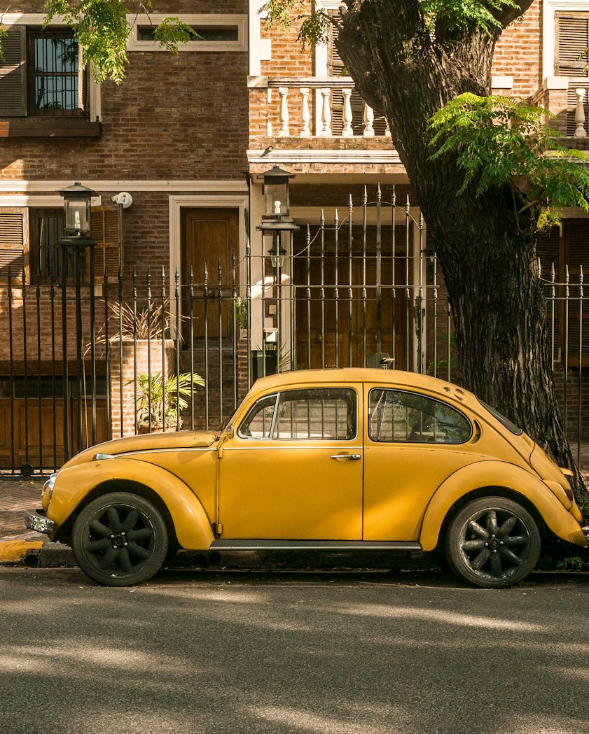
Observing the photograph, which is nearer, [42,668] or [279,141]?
[42,668]

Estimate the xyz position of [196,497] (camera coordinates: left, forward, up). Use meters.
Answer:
(0.71, 7.21, -0.95)

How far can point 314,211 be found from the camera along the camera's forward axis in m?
16.2

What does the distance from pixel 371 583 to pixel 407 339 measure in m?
9.04

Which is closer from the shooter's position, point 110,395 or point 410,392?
point 410,392

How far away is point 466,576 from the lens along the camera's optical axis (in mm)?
7123

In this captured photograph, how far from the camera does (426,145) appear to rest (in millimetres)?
8816

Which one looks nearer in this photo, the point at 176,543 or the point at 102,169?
the point at 176,543

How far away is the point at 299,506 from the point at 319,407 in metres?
0.75

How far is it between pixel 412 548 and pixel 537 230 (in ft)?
11.0

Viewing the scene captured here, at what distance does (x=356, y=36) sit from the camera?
29.7 feet

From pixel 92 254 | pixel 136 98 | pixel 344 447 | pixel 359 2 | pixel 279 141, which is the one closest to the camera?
pixel 344 447

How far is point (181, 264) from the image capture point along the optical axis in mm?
17636

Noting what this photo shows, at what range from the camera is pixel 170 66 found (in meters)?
17.1

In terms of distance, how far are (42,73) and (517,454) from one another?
525 inches

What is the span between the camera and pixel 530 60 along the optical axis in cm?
1585

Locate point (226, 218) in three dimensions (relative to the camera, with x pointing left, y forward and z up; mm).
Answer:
(1204, 17639, 2634)

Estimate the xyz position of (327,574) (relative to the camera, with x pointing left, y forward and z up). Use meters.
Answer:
(-0.26, 7.89, -1.65)

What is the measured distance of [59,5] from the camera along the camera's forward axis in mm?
10924

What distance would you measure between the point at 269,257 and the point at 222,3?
26.6 ft

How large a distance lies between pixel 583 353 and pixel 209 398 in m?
6.07

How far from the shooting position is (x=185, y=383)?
14513mm

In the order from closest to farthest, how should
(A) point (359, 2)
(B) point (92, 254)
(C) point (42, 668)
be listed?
(C) point (42, 668) → (A) point (359, 2) → (B) point (92, 254)
